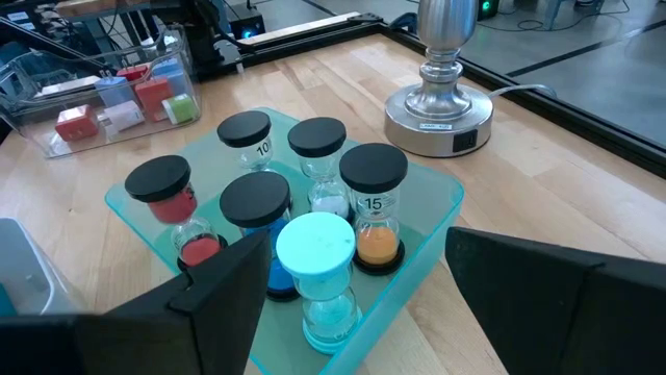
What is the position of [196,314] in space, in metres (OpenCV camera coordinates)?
(-0.024, 0.023, 0.060)

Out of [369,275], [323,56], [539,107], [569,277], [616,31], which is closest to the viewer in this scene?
[569,277]

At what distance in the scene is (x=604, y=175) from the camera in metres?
0.336

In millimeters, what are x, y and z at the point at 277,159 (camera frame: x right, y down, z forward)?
(-67, -33, 417)

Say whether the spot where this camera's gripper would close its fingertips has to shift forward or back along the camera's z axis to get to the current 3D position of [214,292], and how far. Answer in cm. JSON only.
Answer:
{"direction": "back", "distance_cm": 4.2}

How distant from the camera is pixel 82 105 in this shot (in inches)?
21.45

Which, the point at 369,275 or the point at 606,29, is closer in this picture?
the point at 369,275

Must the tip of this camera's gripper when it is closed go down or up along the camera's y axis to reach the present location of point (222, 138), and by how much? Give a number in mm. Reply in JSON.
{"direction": "up", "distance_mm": 59}

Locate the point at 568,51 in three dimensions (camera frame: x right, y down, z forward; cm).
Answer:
(176.6, -100.3, 249.3)

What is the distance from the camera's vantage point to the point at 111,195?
0.963ft

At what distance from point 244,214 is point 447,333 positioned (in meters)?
0.164

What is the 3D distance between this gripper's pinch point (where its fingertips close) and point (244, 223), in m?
0.116

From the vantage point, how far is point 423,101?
0.392 m

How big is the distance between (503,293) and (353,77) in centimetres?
53.9

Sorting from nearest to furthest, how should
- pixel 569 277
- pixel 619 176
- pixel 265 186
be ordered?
1. pixel 569 277
2. pixel 265 186
3. pixel 619 176

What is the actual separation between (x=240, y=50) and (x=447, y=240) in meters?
0.672

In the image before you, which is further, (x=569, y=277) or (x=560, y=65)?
(x=560, y=65)

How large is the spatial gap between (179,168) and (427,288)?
21.1cm

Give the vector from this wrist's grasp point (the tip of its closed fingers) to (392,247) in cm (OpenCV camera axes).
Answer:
(3.9, 3.1, 16.6)

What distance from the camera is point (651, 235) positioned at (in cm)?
27.8

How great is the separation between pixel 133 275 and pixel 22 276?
9.3 centimetres

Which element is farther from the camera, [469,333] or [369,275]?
[369,275]

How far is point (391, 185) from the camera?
218 mm

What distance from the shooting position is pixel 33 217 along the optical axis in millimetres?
389

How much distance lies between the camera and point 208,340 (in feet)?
0.213

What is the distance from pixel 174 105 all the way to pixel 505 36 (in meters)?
3.121

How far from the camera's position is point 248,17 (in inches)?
91.10
